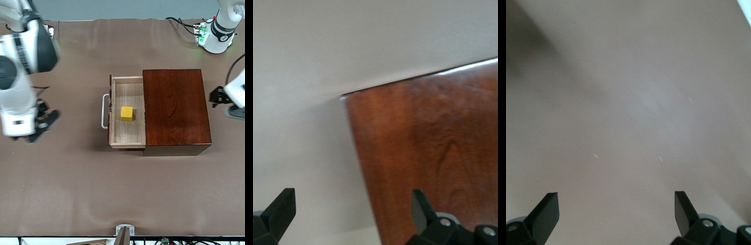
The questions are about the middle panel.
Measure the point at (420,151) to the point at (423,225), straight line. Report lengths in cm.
22.0 centimetres.

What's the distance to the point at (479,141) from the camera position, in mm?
333 millimetres.

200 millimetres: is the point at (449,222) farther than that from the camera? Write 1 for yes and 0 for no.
0

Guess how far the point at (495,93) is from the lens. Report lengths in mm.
319 millimetres.

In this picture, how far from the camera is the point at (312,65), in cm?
50.8 centimetres.

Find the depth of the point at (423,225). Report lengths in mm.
119 millimetres.

